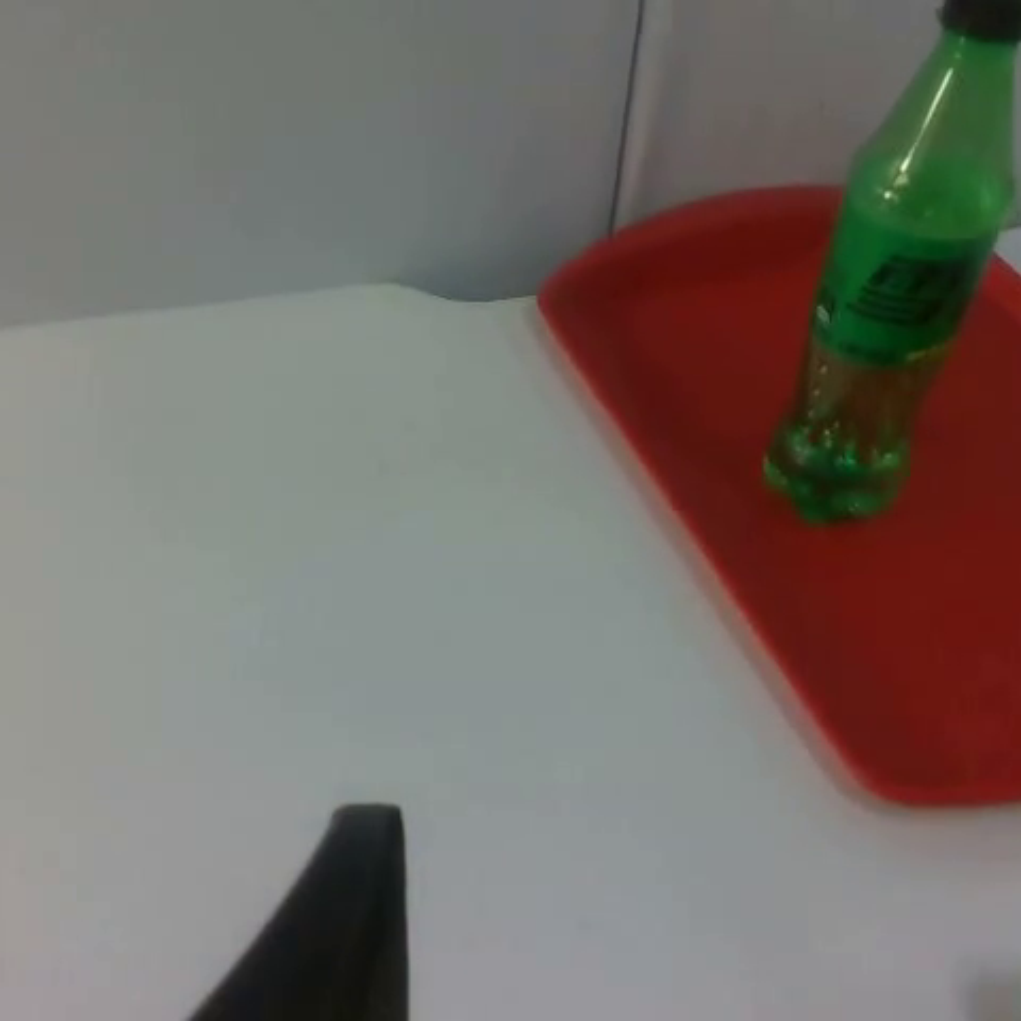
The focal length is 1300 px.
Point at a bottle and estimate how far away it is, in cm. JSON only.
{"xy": [928, 203], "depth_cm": 46.9}
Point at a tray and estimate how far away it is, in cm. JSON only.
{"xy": [941, 628], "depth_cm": 55.0}
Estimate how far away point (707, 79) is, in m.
0.668
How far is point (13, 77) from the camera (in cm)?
57.5
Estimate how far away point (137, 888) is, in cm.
46.4
